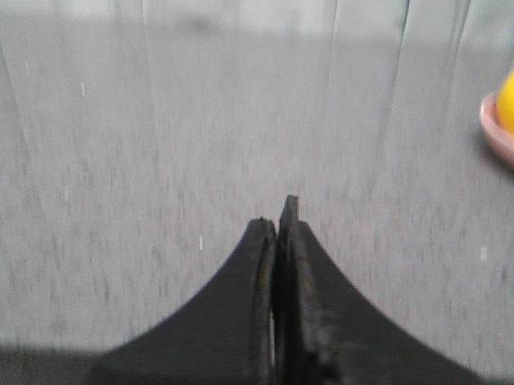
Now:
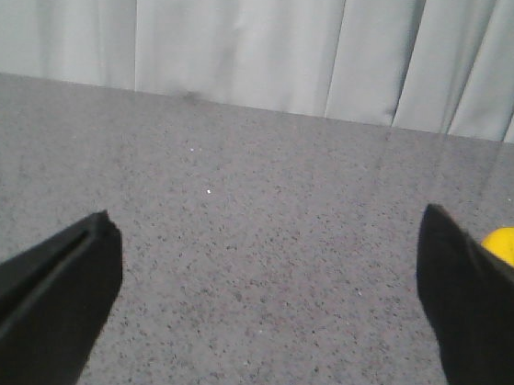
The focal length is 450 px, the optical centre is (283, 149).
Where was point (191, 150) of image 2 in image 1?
[204, 52]
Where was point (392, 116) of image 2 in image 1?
[401, 28]
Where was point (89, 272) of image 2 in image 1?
on the gripper
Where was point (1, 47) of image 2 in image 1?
out of view
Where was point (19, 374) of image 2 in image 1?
on the gripper
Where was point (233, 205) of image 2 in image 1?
[250, 83]
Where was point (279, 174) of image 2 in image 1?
[294, 66]
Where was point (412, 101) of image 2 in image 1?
[421, 10]
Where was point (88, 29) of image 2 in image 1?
out of view
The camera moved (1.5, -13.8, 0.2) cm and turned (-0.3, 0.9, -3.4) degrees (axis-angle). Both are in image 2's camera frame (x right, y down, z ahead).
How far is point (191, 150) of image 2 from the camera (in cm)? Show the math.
Match in image 1: (204, 52)
Lens distortion: small
Without the rotation = (204, 52) rotated by (0.3, -0.9, 3.4) degrees = (203, 45)
Disparity in y = 45 - 150 = -105 px
Pixels from centre = 45 - 149 = -104 px
Depth = (focal length · move down - pixels from centre · move ahead) / disparity = (450 · (-13.8) - (-104) · 0.2) / (-105) = (-6210 - (-20.8)) / (-105) = -6189.2 / (-105) = 58.9 cm
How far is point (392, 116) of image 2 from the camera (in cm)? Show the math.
Match in image 1: (401, 28)
Lens distortion: small
Without the rotation = (401, 28) rotated by (0.3, -0.9, 3.4) degrees = (401, 33)
Disparity in y = 33 - 116 = -83 px
Pixels from centre = 33 - 149 = -116 px
Depth = (focal length · move down - pixels from centre · move ahead) / disparity = (450 · (-13.8) - (-116) · 0.2) / (-83) = (-6210 - (-23.2)) / (-83) = -6186.8 / (-83) = 74.5 cm
